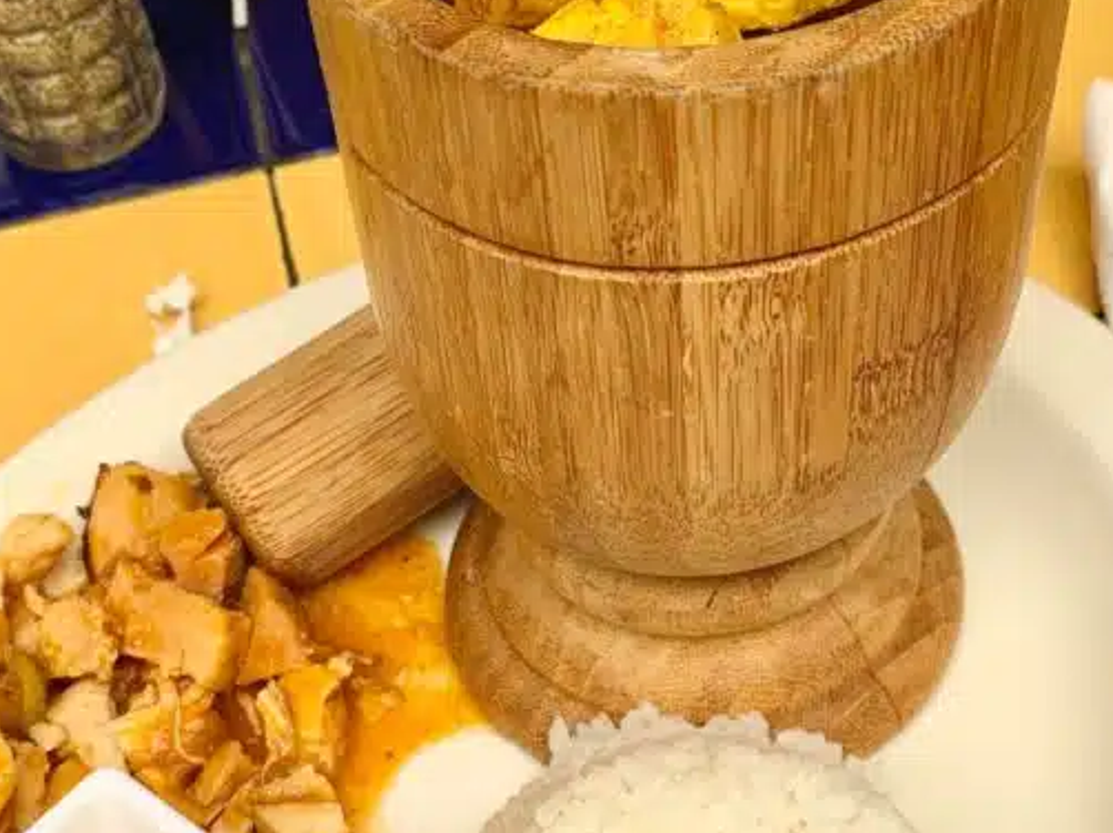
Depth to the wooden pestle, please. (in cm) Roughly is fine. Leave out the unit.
49

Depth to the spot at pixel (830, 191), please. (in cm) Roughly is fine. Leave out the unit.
36

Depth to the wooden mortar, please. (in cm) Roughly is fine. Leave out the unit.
37

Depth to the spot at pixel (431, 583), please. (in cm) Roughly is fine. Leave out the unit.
52

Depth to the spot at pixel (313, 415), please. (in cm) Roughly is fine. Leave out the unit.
49

